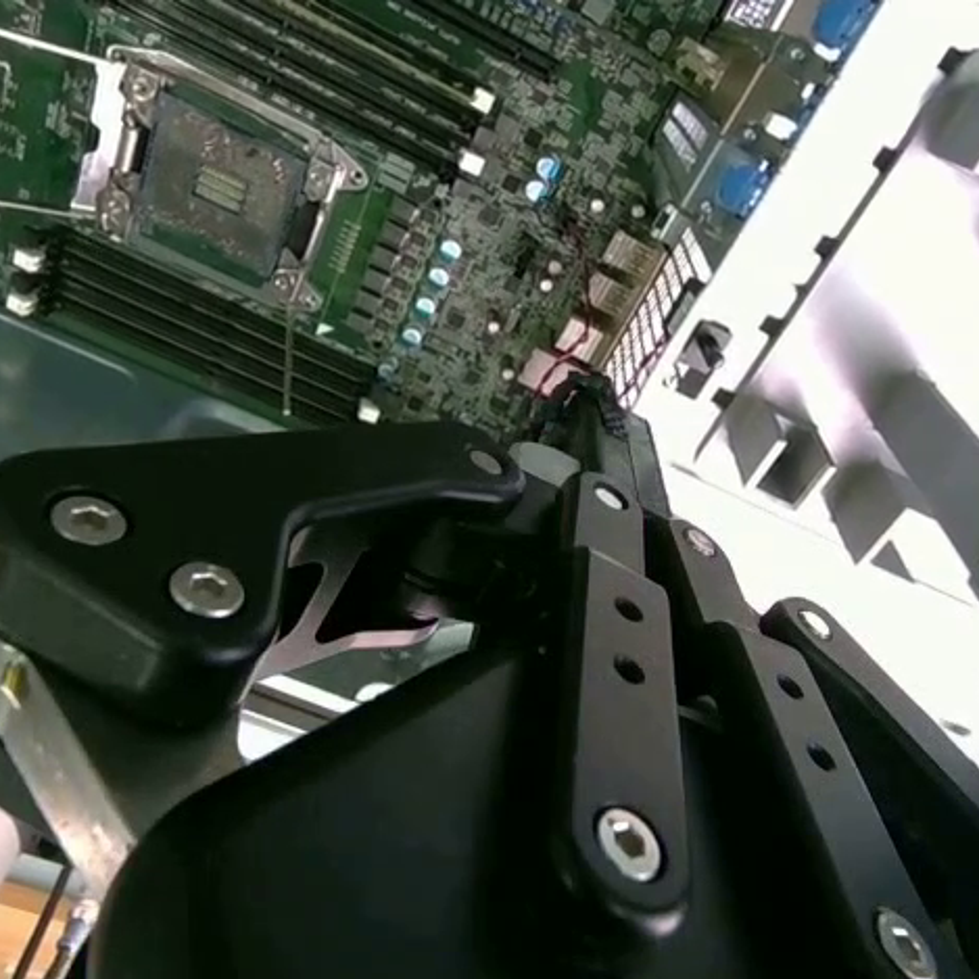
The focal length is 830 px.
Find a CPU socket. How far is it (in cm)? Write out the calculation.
Position in the image: (216, 178)
Edges: (174, 264), (252, 97)
Apparent span = sqrt((252 - 174)^2 + (264 - 97)^2) = 184 px
Real span: about 7.5 cm
Distance = focal length * real span / apparent span = 830 * 7.5 / 184 = 33.8 cm
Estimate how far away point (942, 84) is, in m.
0.31
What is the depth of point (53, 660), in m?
0.07
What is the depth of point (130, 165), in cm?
31.7
